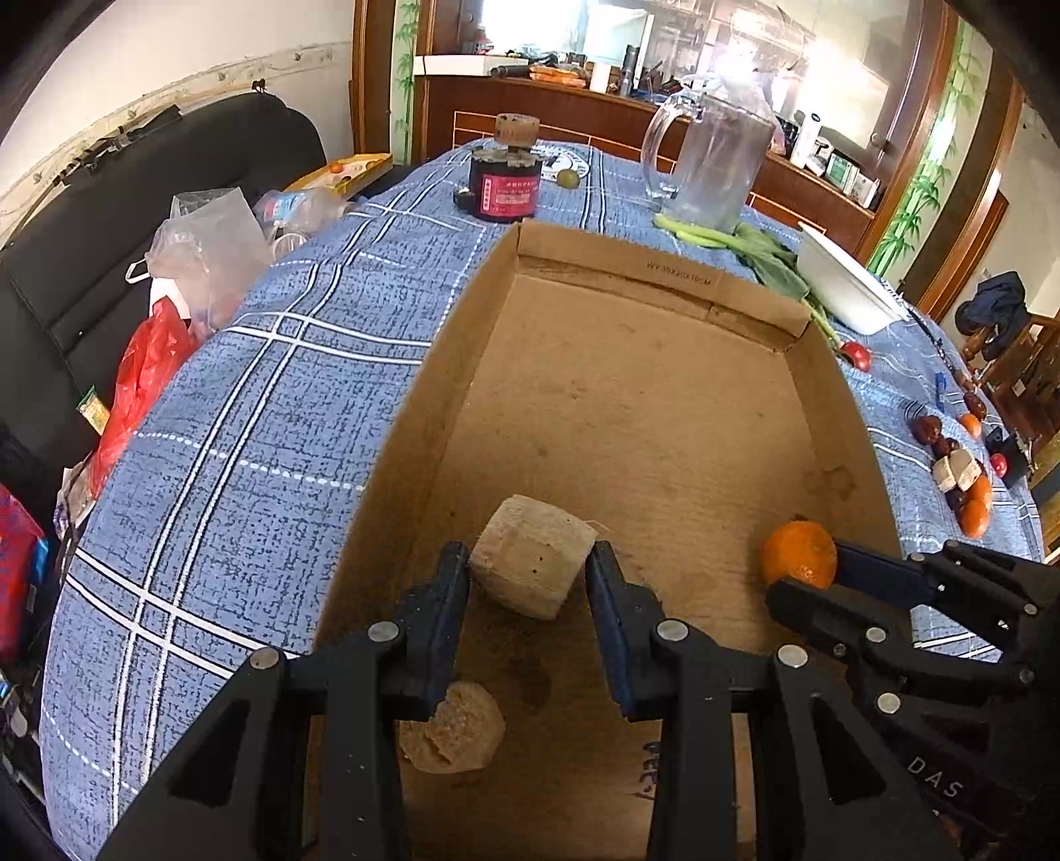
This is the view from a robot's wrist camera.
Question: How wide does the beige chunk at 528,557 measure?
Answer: Approximately 0.029 m

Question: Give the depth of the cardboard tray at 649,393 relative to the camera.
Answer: Approximately 0.193 m

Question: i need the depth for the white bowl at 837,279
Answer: Approximately 0.264 m

